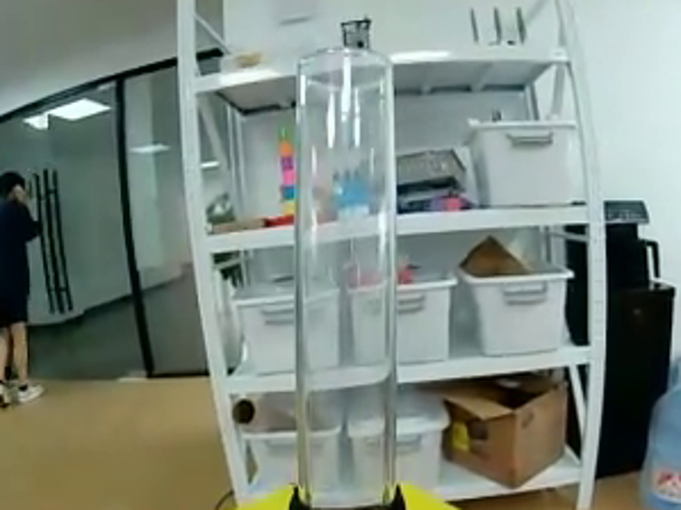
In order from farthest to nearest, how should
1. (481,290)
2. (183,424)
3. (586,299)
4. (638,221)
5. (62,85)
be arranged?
(62,85), (183,424), (638,221), (586,299), (481,290)

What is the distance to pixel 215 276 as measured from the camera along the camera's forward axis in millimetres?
1367

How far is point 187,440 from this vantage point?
222.0 centimetres

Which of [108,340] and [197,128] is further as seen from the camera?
[108,340]

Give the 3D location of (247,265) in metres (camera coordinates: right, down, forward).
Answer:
(-0.354, 0.035, 1.811)

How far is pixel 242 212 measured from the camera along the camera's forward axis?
1.769 meters

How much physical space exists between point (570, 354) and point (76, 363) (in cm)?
351.4

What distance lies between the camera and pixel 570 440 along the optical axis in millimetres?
1458

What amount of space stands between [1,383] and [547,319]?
368.0 centimetres

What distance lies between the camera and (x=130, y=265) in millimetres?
3264

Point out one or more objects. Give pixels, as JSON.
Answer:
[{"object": "test tube", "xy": [345, 424]}]

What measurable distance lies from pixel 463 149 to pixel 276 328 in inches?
34.22

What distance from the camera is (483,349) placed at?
1294 millimetres

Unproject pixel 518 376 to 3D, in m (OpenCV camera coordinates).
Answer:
(0.589, 0.396, 1.485)

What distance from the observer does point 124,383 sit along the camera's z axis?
316.6cm

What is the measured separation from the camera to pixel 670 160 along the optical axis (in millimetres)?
1628

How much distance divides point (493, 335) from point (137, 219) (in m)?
2.757

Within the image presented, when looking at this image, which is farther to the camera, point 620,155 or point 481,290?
point 620,155
